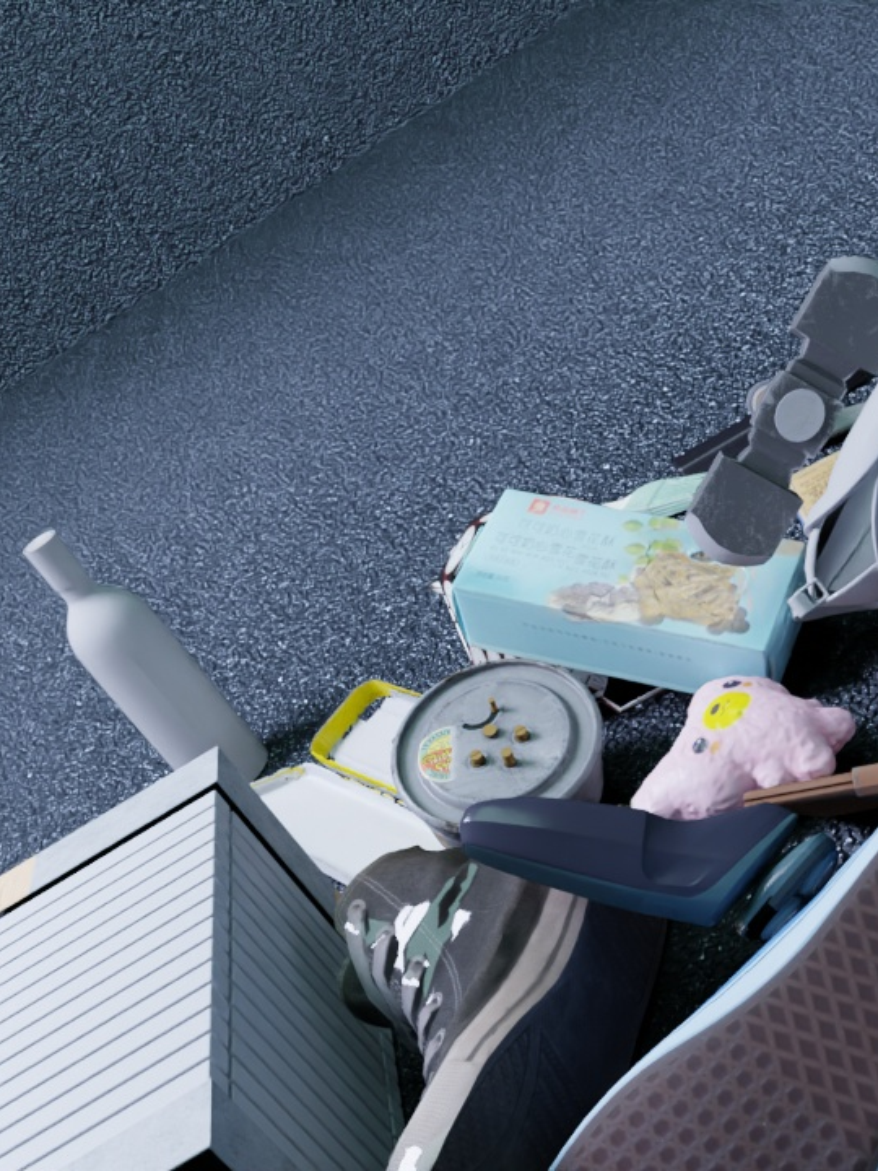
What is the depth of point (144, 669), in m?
0.890
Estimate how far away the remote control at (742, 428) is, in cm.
98.4
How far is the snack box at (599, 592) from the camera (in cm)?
76.9
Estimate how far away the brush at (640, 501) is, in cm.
100.9
